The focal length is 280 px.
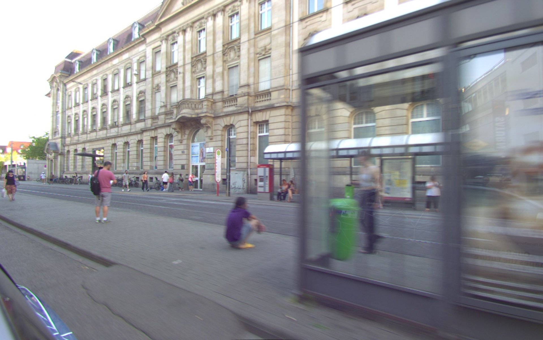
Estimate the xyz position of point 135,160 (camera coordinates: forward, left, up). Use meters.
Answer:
(33.88, 15.85, 0.95)

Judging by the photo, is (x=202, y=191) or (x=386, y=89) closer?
(x=386, y=89)

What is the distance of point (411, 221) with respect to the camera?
9.32 m

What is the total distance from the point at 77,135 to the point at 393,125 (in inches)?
1873

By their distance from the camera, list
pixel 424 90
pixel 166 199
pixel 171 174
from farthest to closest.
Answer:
pixel 171 174
pixel 166 199
pixel 424 90

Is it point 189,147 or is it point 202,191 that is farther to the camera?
point 189,147

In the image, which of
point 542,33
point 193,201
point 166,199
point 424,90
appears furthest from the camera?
point 166,199

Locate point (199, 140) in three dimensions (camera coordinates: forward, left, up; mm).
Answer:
(29465, 7079, 2875)

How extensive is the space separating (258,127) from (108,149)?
87.0 feet

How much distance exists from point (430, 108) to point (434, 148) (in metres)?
6.78

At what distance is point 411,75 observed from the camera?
2.35 meters

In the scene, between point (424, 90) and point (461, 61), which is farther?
point (424, 90)

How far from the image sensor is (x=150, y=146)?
3094 cm

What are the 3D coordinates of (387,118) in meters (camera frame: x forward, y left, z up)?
(16.37, -6.97, 2.82)

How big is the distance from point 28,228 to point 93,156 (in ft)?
121

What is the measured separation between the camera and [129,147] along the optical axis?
114 feet

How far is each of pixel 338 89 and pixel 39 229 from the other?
801 centimetres

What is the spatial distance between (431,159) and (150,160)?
26732 mm

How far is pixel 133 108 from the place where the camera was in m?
34.8

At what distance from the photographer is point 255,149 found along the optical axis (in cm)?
2187

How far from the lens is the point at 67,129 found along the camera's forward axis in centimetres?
4840

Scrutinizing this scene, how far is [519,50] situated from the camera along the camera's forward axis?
6.30ft

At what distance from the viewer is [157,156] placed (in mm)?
29303
